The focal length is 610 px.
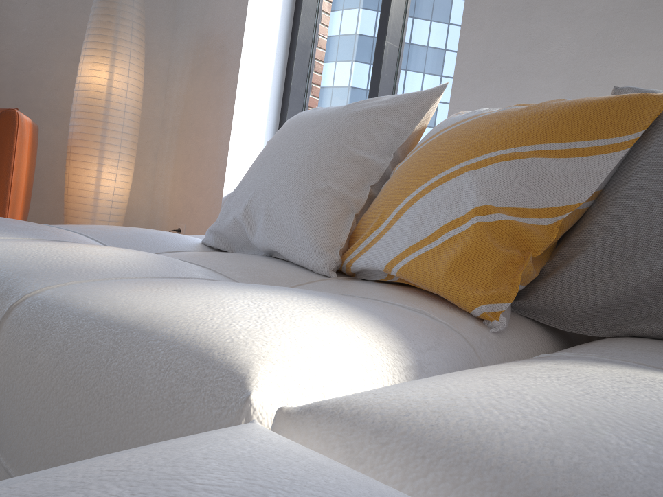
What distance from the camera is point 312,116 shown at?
1.39 m

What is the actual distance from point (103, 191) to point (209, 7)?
119 cm

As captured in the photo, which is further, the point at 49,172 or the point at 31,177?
the point at 49,172

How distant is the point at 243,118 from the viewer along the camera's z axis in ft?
10.8

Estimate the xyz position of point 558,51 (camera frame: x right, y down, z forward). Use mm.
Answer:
(804, -698, 2149)

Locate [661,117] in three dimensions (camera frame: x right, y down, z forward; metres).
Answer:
(0.52, -0.21, 0.96)

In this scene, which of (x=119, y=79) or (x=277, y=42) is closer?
(x=119, y=79)

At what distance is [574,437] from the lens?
1.21 ft

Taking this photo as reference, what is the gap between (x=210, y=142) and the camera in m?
3.36

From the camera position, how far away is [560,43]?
2145mm

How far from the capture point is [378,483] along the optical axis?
28 centimetres

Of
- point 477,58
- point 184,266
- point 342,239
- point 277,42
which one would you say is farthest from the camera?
point 277,42

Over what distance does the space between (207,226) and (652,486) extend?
314 cm

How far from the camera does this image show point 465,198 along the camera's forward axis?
96 centimetres

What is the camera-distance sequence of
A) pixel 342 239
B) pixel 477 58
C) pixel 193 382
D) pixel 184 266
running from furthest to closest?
pixel 477 58 > pixel 342 239 > pixel 184 266 > pixel 193 382

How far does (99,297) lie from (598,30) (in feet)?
6.50

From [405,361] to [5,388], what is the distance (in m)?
0.42

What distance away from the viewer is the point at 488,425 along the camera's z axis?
381mm

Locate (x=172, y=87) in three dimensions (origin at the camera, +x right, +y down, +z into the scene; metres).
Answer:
(-0.94, -0.95, 3.61)

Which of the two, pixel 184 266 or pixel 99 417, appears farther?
pixel 184 266

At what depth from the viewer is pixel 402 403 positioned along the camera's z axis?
0.41 metres

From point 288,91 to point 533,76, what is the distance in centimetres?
162

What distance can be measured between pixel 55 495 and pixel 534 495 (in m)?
0.24
